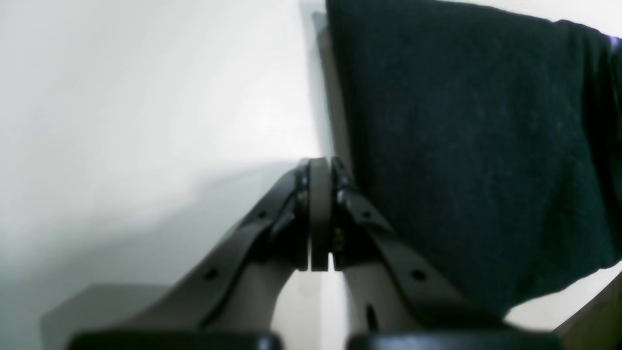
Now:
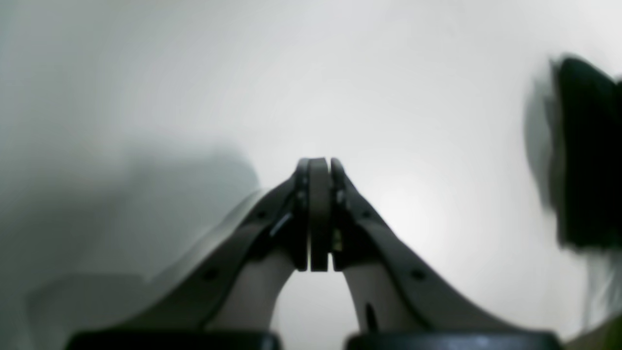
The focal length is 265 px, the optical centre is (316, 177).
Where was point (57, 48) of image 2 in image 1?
out of view
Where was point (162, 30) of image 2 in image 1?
out of view
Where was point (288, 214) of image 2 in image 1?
on the gripper
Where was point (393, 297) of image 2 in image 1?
on the gripper
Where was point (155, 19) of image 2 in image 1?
out of view
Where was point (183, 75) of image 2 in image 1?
out of view
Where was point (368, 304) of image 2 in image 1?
on the gripper
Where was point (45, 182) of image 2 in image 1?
out of view
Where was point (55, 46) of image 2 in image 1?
out of view
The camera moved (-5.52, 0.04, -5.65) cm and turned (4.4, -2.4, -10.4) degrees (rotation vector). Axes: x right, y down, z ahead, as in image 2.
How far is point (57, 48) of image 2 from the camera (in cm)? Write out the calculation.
Same point in image 1: out of view, so can't triangulate
Depth ≈ 12.3 cm
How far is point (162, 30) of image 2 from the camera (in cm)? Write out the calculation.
Same point in image 1: out of view, so can't triangulate
Depth ≈ 13.6 cm
